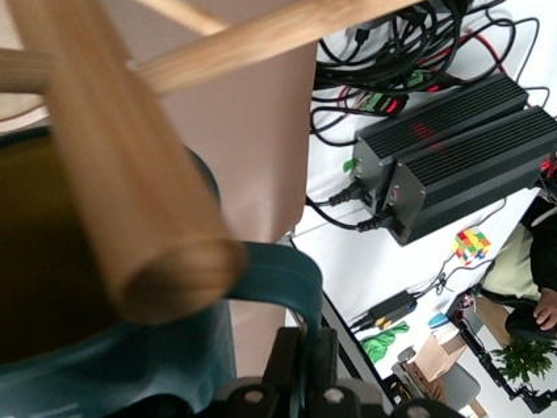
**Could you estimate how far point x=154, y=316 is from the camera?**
Depth: 103 mm.

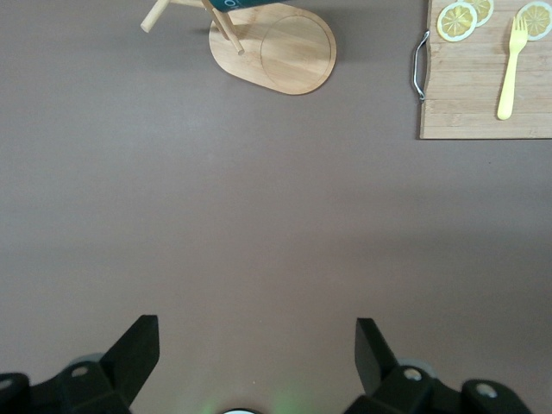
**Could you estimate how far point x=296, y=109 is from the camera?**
Depth: 587 mm.

